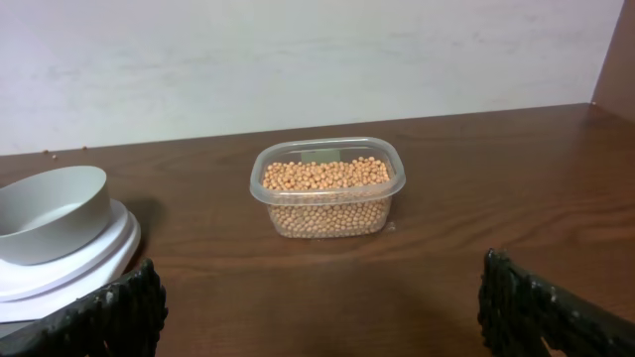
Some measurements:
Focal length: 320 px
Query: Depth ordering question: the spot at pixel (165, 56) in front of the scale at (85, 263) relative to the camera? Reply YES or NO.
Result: NO
